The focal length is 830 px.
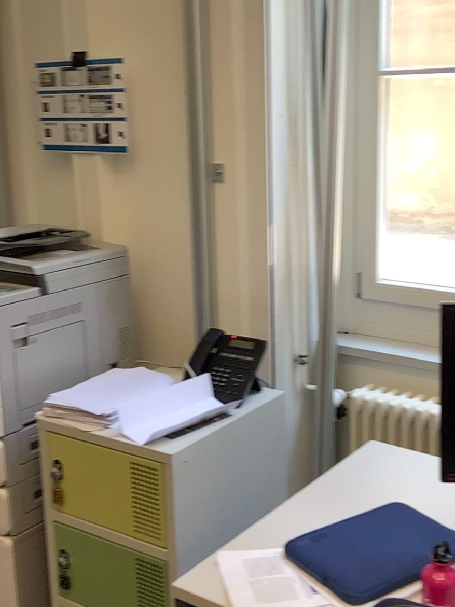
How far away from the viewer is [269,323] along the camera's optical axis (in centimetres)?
257

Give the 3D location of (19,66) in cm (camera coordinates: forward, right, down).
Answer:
(292, -73, -83)

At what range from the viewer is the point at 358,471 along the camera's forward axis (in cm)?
207

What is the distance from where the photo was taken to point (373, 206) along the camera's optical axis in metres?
2.74

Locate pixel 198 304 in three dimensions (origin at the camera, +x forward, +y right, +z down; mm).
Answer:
(2688, -91, 2)

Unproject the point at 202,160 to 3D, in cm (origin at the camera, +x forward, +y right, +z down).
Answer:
(252, -8, -44)

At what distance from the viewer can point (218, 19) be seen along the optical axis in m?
2.35

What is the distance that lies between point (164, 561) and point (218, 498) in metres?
0.21

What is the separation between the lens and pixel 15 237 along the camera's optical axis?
2683mm

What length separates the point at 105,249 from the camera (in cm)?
266

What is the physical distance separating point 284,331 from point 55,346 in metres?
0.69

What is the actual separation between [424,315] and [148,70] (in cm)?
122

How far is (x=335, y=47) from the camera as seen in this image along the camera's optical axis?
2.51 meters

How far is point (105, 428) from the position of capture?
2178 millimetres

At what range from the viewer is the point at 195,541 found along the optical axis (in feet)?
7.05

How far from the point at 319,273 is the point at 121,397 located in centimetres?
73
